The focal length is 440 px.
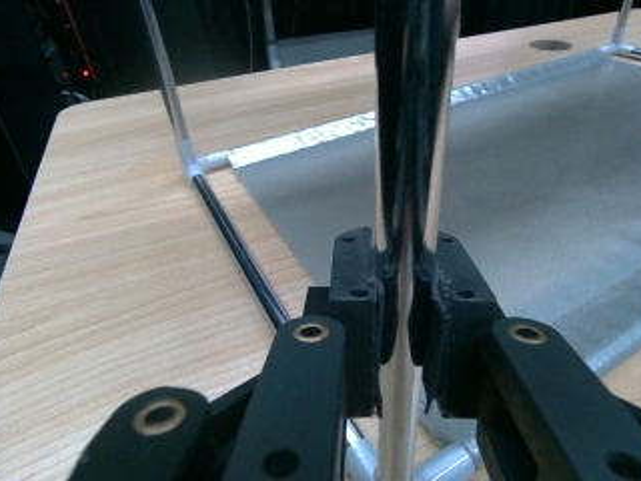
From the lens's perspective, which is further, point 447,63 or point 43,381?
point 43,381

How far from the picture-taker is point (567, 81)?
417mm

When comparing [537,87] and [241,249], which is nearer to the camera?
[241,249]

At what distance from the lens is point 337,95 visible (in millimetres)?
432

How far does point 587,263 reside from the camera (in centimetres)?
21.7

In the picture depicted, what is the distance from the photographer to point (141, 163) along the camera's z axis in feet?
1.149

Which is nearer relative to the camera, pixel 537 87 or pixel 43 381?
pixel 43 381

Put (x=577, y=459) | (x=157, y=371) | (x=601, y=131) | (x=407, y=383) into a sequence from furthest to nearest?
(x=601, y=131)
(x=157, y=371)
(x=407, y=383)
(x=577, y=459)

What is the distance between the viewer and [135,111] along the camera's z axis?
440 mm

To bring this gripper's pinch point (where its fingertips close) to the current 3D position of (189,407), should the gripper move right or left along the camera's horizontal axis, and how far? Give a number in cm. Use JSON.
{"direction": "left", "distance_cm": 3.5}

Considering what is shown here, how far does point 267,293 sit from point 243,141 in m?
0.187

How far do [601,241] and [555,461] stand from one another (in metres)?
0.222

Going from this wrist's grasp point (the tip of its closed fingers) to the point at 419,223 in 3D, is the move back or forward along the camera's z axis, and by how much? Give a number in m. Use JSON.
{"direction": "back", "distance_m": 0.033}

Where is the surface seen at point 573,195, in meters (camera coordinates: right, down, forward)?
(0.162, -0.029, 0.265)

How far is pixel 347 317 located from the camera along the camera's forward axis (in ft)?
0.257

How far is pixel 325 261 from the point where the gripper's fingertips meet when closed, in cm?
12.6

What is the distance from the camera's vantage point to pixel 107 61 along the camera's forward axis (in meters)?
1.657

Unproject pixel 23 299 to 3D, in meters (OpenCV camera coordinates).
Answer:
(-0.155, 0.031, 0.238)

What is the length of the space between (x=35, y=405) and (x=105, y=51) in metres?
1.775

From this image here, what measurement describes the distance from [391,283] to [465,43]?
0.558 metres

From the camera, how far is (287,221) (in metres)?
0.270

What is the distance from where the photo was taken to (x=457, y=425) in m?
0.159

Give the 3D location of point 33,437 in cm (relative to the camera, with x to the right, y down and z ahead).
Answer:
(-11.0, 7.6, 17.5)

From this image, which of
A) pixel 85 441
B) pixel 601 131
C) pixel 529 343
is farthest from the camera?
pixel 601 131

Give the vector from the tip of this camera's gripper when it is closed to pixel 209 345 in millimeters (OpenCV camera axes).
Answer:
(-68, 40, 89)

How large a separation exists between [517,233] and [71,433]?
0.234 metres

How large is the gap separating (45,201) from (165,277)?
140mm
